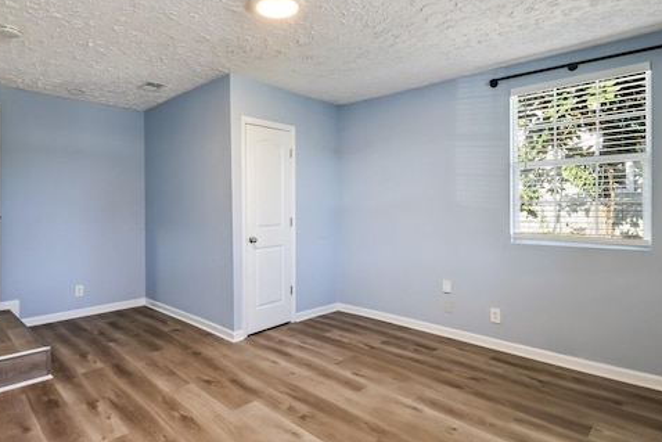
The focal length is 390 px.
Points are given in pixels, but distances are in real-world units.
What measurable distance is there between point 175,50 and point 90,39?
0.58 m

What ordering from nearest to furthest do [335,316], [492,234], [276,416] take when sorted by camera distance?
[276,416], [492,234], [335,316]

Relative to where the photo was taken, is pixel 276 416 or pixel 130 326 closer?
pixel 276 416

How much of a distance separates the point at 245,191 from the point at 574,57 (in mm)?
2841

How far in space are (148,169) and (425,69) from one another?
331 cm

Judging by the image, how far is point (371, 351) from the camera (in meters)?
3.39

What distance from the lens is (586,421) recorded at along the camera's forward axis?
2.39 metres

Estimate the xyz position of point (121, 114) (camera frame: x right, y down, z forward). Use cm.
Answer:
(-252, -127, 448)

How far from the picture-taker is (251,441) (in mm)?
1995

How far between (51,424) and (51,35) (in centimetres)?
251

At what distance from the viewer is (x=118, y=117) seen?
175 inches

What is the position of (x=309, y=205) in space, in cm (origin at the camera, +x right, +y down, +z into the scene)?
(-26, -17, 439)

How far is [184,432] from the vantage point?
2.03 m

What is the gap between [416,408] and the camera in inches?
96.2

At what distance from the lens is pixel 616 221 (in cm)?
310

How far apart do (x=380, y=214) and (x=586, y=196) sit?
70.9 inches

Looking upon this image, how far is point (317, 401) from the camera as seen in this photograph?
2.46 m

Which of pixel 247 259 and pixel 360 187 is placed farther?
pixel 360 187

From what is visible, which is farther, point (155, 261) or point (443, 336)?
point (155, 261)

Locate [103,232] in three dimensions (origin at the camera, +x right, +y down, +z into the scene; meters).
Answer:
(-2.67, 0.13, 4.33)

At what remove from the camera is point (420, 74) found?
3664mm

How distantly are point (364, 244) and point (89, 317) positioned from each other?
10.4 ft

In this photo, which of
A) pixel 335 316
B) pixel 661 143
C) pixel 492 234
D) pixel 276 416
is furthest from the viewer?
pixel 335 316
